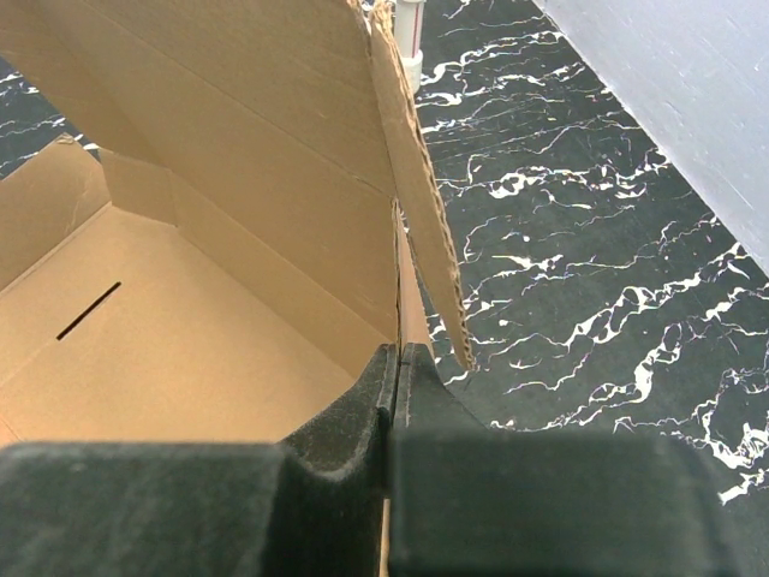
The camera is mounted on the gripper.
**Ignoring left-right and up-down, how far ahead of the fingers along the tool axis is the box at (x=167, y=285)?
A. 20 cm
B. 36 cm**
A

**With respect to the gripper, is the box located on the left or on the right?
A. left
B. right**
A

